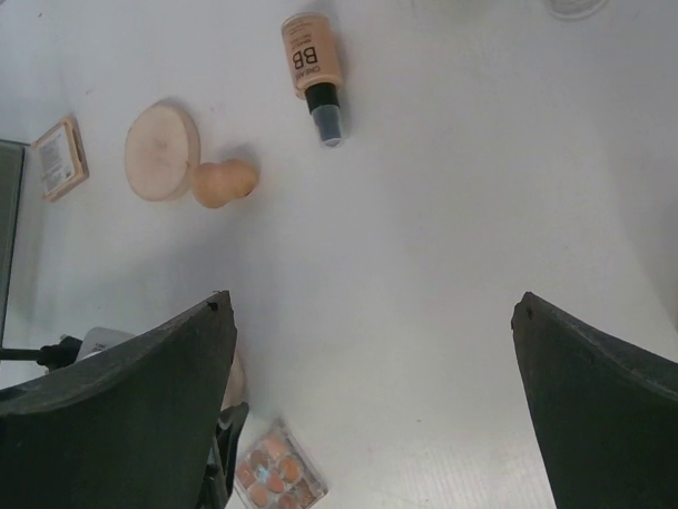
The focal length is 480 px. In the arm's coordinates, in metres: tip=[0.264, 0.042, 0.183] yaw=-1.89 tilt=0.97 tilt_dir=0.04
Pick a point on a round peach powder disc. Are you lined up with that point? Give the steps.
Round peach powder disc: pixel (164, 144)
Spot straight below the gripper: (501, 268)
Gap right in the image ≈ -0.304 m
Gap up in the image ≈ 0.105 m
Image right, in the arm's axes = (cos(yaw), sin(yaw)) = (cos(-1.89), sin(-1.89)) = (-0.314, -0.949)
Image up, in the arm's axes = (-sin(yaw), cos(yaw)) = (0.949, -0.314)
Move = gap right × image right + gap up × image up = -0.304 × (-0.314, -0.949) + 0.105 × (0.949, -0.314) = (0.195, 0.256) m
New position = tip + move = (0.264, 0.042) + (0.195, 0.256) = (0.459, 0.298) m
Distance to move = √(0.195² + 0.256²) = 0.322 m
Lined up (within 0.02 m)? 0.322 ≥ 0.02, so no
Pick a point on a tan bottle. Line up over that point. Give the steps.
Tan bottle: pixel (314, 69)
Spot straight below the gripper: (501, 268)
Gap right in the image ≈ -0.126 m
Gap up in the image ≈ 0.139 m
Image right, in the arm's axes = (cos(yaw), sin(yaw)) = (cos(-1.89), sin(-1.89)) = (-0.314, -0.949)
Image up, in the arm's axes = (-sin(yaw), cos(yaw)) = (0.949, -0.314)
Move = gap right × image right + gap up × image up = -0.126 × (-0.314, -0.949) + 0.139 × (0.949, -0.314) = (0.171, 0.076) m
New position = tip + move = (0.264, 0.042) + (0.171, 0.076) = (0.435, 0.118) m
Distance to move = √(0.171² + 0.076²) = 0.187 m
Lined up to begin with (within 0.02 m)? 0.187 ≥ 0.02, so no
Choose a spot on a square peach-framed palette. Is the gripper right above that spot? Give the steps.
Square peach-framed palette: pixel (278, 481)
Spot straight below the gripper: (501, 268)
Gap right in the image ≈ -0.174 m
Gap up in the image ≈ -0.177 m
Image right, in the arm's axes = (cos(yaw), sin(yaw)) = (cos(-1.89), sin(-1.89)) = (-0.314, -0.949)
Image up, in the arm's axes = (-sin(yaw), cos(yaw)) = (0.949, -0.314)
Move = gap right × image right + gap up × image up = -0.174 × (-0.314, -0.949) + (-0.177) × (0.949, -0.314) = (-0.113, 0.221) m
New position = tip + move = (0.264, 0.042) + (-0.113, 0.221) = (0.151, 0.263) m
Distance to move = √((-0.113)² + 0.221²) = 0.248 m
Lined up (within 0.02 m)? 0.248 ≥ 0.02, so no
